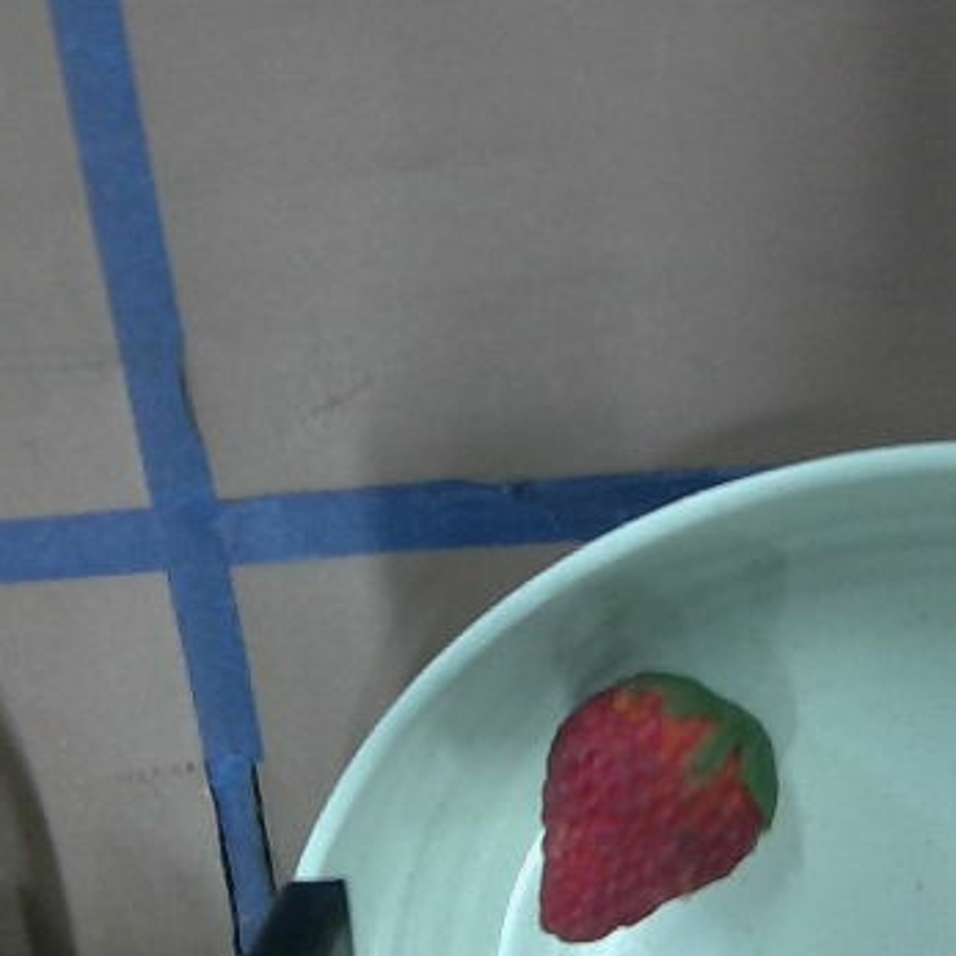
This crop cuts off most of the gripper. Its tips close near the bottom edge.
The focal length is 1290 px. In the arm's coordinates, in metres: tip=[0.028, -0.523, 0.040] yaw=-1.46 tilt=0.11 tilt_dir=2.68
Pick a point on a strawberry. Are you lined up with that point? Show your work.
Strawberry: at (659, 797)
Spot straight below the gripper: (712, 830)
Error right in the picture ≈ -0.008 m
Error up in the picture ≈ 0.005 m
Picture right, in the arm's axes = (cos(yaw), sin(yaw)) = (cos(-1.46), sin(-1.46)) = (0.111, -0.994)
Picture up, in the arm's axes = (-sin(yaw), cos(yaw)) = (0.994, 0.111)
Move = error right × picture right + error up × picture up = -0.008 × (0.111, -0.994) + 0.005 × (0.994, 0.111) = (0.004, 0.009) m
Goal = tip + move = (0.028, -0.523) + (0.004, 0.009) = (0.032, -0.514) m
Length of the move = √(0.004² + 0.009²) = 0.010 m
Lined up (within 0.02 m)? 0.010 < 0.02, so yes
